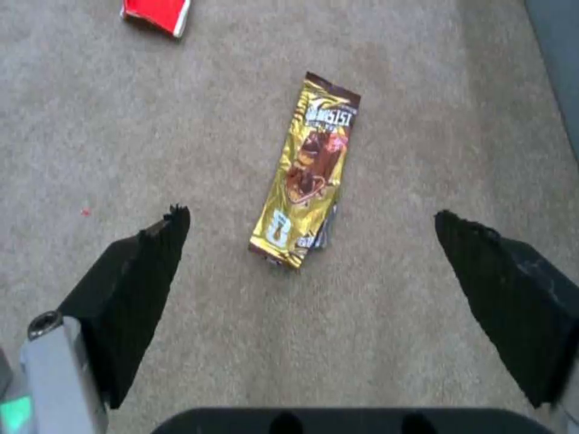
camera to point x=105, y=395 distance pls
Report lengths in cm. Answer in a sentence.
In this image, the depth of point x=105, y=395 is roughly 7 cm.
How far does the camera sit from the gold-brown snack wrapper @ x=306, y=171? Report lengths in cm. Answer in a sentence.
The camera's distance to the gold-brown snack wrapper @ x=306, y=171 comes out to 34 cm.
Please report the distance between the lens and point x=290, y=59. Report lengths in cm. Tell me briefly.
The picture puts point x=290, y=59 at a depth of 43 cm.
